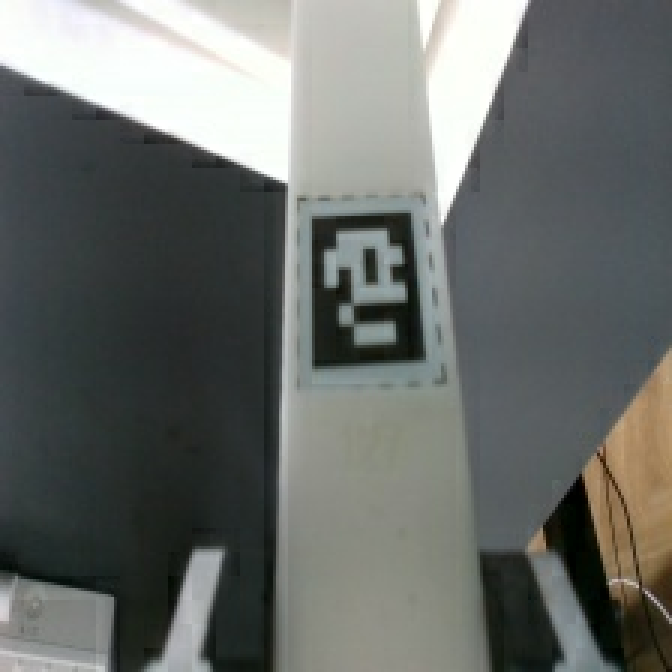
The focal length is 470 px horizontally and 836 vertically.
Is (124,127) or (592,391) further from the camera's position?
(592,391)

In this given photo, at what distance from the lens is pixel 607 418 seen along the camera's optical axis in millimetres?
294

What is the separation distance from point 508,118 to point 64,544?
33.5 centimetres

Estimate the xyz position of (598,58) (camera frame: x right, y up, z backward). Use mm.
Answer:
(102, 60, -188)

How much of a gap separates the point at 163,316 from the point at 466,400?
0.172 metres

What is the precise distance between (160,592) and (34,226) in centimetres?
22.0

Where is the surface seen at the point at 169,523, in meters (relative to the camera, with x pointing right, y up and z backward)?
(-0.120, -0.076, -0.334)

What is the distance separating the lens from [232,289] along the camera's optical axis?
236 mm

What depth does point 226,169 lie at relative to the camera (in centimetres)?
20.5

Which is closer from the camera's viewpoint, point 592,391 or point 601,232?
point 601,232

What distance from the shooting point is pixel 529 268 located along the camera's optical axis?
0.236 m

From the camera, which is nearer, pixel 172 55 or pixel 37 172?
pixel 172 55

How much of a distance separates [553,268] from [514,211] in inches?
1.32

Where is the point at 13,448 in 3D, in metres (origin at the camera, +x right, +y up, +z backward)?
(-0.199, -0.040, -0.289)

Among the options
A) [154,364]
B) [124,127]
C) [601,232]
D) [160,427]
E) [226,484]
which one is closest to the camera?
[124,127]

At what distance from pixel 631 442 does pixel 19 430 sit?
5.260 feet

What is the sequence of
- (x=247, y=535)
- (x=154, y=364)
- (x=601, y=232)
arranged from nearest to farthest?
(x=601, y=232) → (x=154, y=364) → (x=247, y=535)

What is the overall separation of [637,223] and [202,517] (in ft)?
0.915

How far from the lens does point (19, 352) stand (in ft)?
0.827

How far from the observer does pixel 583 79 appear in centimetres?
19.2

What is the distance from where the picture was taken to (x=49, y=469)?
300 mm

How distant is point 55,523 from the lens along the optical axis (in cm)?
32.9

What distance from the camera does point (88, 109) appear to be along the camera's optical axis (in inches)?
7.50
